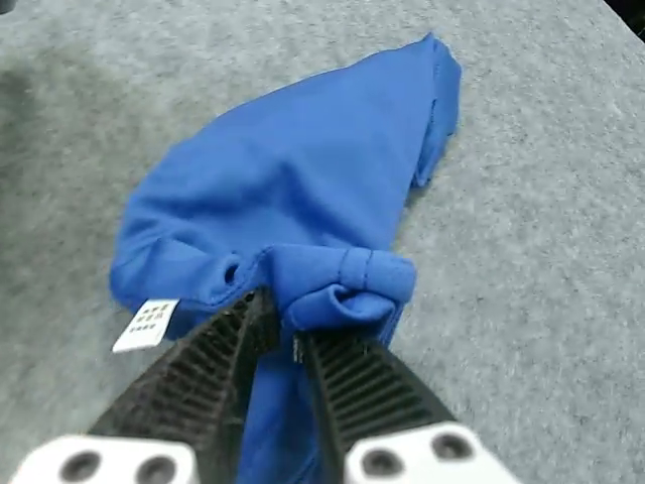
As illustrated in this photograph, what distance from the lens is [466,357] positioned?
9.35 inches

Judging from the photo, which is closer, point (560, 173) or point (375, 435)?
point (375, 435)

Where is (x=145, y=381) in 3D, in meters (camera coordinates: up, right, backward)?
(-0.030, -0.035, -0.094)

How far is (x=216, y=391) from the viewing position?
93 millimetres

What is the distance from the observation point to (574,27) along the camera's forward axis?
35.0cm

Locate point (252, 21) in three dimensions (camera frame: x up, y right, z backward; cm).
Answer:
(13.4, -4.0, -28.7)

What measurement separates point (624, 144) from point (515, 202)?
10.7cm

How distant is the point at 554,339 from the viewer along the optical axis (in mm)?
252

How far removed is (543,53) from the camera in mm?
332

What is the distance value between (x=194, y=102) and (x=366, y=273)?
187mm

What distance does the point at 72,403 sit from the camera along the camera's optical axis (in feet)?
0.628

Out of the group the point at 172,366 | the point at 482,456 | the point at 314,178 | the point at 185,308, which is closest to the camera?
the point at 482,456

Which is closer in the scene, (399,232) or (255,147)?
(255,147)

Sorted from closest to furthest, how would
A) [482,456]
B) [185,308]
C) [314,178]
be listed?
1. [482,456]
2. [185,308]
3. [314,178]

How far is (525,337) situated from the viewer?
249 millimetres

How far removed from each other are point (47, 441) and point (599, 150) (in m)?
0.353

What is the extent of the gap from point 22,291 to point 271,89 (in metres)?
0.168

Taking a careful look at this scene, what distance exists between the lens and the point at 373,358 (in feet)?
0.340

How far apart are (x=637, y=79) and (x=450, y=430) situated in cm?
37.6

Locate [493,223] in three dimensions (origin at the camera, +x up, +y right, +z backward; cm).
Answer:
(0.7, 10.4, -27.1)

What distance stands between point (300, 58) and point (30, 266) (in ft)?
0.618

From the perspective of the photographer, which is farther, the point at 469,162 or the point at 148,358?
the point at 469,162

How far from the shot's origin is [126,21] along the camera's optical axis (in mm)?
266
